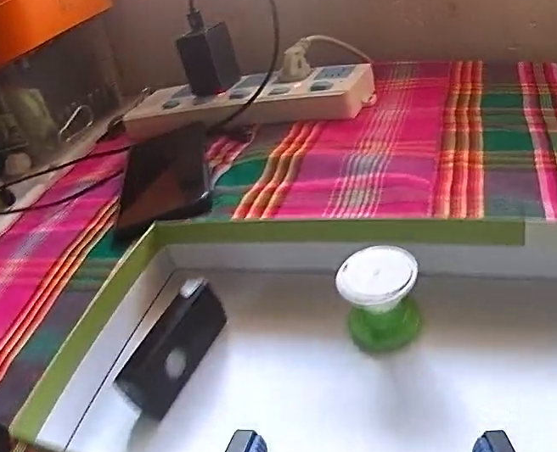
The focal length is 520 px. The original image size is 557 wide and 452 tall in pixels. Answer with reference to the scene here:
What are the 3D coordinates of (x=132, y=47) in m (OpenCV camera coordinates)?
(-0.202, -0.245, 0.663)

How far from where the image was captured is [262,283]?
28.2 cm

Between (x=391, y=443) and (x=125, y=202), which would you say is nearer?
(x=391, y=443)

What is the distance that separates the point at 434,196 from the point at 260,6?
1.269ft

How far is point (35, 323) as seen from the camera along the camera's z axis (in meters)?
0.321

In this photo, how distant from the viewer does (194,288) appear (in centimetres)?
25.0

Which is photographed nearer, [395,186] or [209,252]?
[209,252]

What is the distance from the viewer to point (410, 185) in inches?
12.72

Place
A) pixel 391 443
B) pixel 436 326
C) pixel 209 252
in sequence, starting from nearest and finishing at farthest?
pixel 391 443, pixel 436 326, pixel 209 252

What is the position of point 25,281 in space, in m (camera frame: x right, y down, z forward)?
(-0.197, 0.035, 0.369)

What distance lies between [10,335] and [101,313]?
0.377ft

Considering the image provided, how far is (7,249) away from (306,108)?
0.291m

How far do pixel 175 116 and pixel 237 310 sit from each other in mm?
294

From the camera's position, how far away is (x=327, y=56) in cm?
53.1

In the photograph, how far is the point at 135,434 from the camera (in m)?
0.221

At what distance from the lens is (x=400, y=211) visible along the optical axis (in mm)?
306

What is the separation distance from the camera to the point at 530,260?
22.5 cm

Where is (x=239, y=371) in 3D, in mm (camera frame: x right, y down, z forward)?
(-19, 66, 236)

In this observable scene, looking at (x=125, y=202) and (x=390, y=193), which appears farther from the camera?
(x=125, y=202)

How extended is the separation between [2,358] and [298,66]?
35.2 cm

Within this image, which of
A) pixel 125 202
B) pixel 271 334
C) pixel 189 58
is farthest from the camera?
pixel 189 58

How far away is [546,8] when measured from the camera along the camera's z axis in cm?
46.2

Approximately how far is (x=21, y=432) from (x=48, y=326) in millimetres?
129
